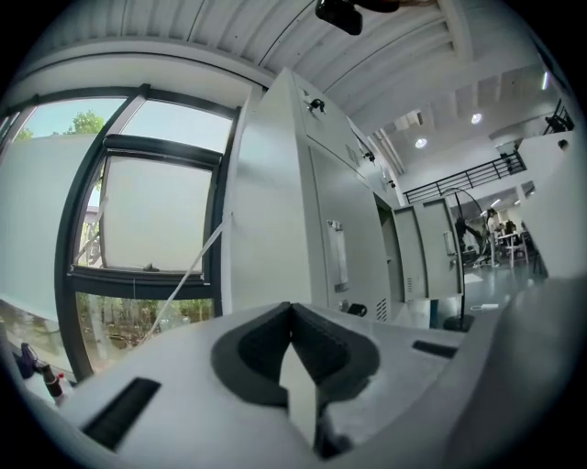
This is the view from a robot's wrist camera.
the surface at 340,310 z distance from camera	17.9 centimeters
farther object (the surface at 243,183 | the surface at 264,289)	the surface at 243,183
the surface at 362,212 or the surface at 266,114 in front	the surface at 362,212
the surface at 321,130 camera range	28.5 centimeters
